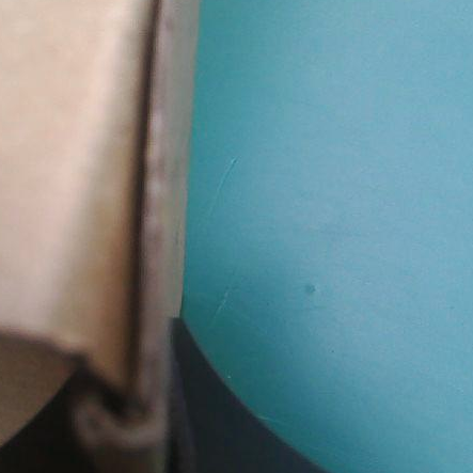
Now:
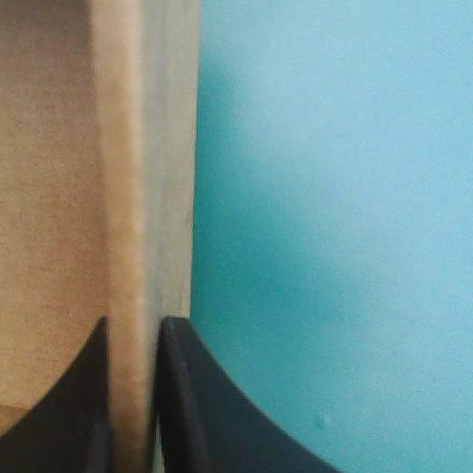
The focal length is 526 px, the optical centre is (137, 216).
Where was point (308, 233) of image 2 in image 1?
[284, 139]
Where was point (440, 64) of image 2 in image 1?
[377, 15]
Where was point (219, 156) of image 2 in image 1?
[213, 92]
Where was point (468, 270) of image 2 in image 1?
[418, 154]
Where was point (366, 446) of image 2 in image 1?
[346, 314]
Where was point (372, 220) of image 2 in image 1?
[335, 124]
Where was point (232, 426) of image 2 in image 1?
on the gripper
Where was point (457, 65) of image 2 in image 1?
[390, 14]
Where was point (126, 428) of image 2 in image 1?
moved
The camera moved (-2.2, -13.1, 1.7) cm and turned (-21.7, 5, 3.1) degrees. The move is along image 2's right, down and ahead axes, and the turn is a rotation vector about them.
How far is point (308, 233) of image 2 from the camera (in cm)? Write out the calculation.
Match in image 1: (284, 139)
Lens distortion: small
Without the rotation = (284, 139) rotated by (21.7, -5, -3.1) degrees = (242, -92)
Disparity in y = -92 - 233 = -325 px
Pixels from centre = -92 - 216 = -308 px
Depth = (focal length * move down - pixels from centre * move ahead) / disparity = (526 * (-13.1) - (-308) * 1.7) / (-325) = (-6890.6 - (-523.6)) / (-325) = -6367 / (-325) = 19.6 cm
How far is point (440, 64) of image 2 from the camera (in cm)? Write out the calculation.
Match in image 1: (377, 15)
Lens distortion: small
Without the rotation = (377, 15) rotated by (21.7, -5, -3.1) degrees = (359, -268)
Disparity in y = -268 - 64 = -332 px
Pixels from centre = -268 - 216 = -484 px
Depth = (focal length * move down - pixels from centre * move ahead) / disparity = (526 * (-13.1) - (-484) * 1.7) / (-332) = (-6890.6 - (-822.8)) / (-332) = -6067.8 / (-332) = 18.3 cm
